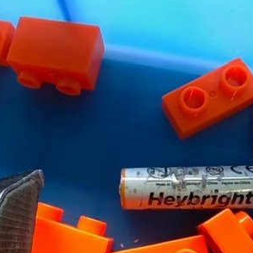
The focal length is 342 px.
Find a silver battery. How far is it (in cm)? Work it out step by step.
Position in the image: (198, 187)
Edges: (196, 167), (196, 208)
Size in the image = 208 - 167 = 41 px
True size ≈ 1.4 cm
Depth = focal length · true size / size in the image = 342 · 1.4 / 41 = 11.7 cm
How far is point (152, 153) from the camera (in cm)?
13.4
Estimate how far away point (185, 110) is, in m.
0.123
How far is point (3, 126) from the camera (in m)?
0.142
